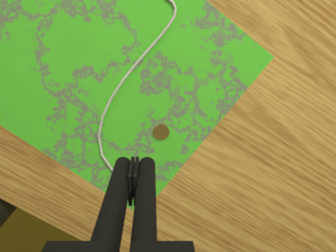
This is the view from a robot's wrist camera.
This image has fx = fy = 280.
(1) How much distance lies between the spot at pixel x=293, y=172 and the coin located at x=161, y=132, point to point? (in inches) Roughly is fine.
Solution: 9 in
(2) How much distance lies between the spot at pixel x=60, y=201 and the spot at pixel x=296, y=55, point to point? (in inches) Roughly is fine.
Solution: 16 in
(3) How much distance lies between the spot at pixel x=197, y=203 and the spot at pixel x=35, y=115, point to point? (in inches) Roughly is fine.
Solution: 11 in
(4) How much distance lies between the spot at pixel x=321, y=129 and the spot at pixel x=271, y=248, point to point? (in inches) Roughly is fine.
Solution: 9 in
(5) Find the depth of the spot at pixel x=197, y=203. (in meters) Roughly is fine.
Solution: 0.45 m
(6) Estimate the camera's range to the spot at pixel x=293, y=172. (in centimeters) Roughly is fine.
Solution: 44 cm
